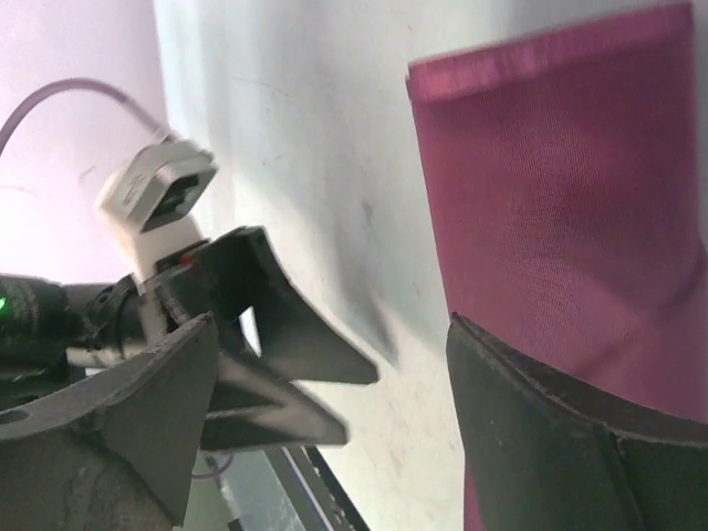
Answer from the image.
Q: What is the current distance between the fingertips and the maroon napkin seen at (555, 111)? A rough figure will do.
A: Something like 3 in.
